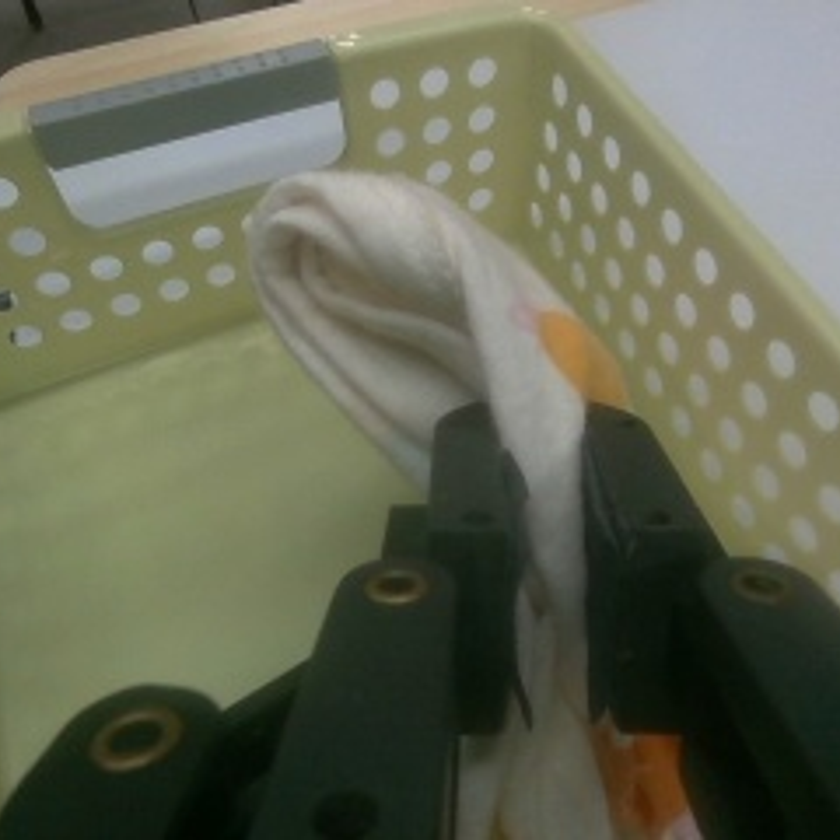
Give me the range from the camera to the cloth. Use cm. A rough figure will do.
approximately 12 centimetres

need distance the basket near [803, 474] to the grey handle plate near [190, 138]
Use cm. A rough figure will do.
approximately 18 centimetres

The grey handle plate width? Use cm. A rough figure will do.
approximately 3 centimetres

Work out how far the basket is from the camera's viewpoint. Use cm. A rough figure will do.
approximately 17 centimetres

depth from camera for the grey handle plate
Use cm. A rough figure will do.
approximately 21 centimetres

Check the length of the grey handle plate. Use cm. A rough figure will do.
approximately 8 centimetres

